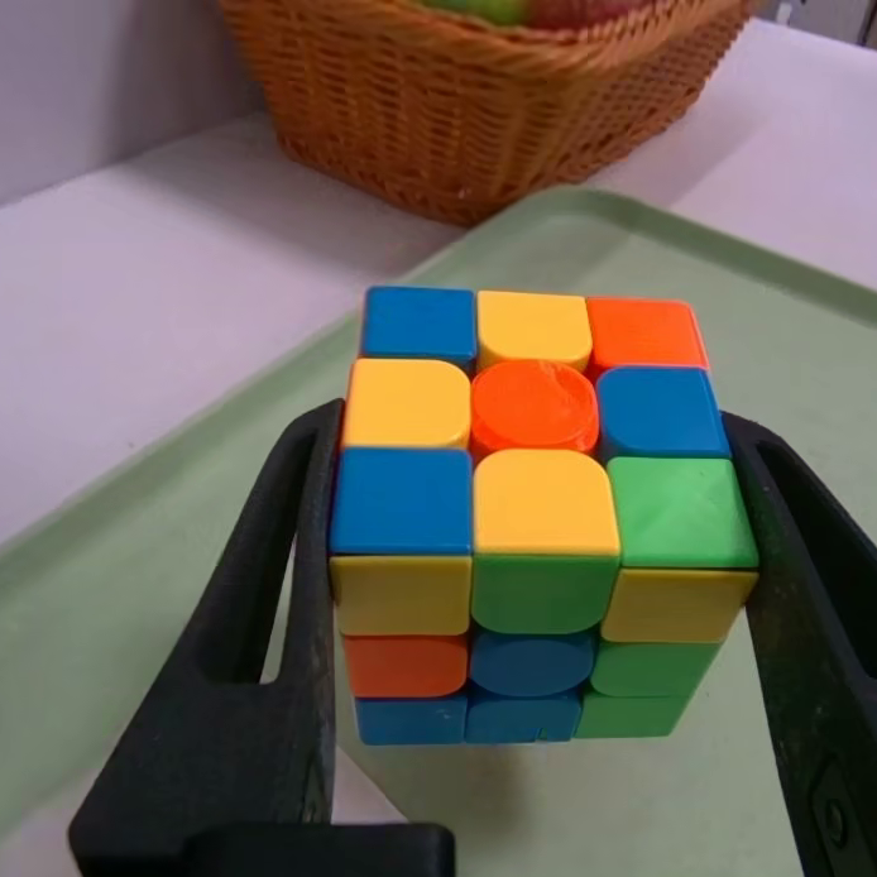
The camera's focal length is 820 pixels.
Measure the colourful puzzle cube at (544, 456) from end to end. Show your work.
True size ≈ 8.1 cm
Opposite edges: (544, 295), (544, 739)
Size in the image = 739 − 295 = 444 px
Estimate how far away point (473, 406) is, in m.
0.13
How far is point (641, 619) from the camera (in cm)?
12.1
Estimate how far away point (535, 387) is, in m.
0.13
